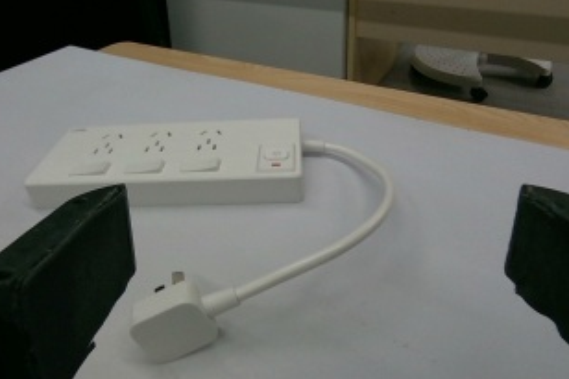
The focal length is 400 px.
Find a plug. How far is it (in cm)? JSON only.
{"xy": [174, 324], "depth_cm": 19.5}
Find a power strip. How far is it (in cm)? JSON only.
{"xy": [215, 161], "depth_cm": 30.6}
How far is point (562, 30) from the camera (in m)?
1.201
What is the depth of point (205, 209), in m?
0.303
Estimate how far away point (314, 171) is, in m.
0.336
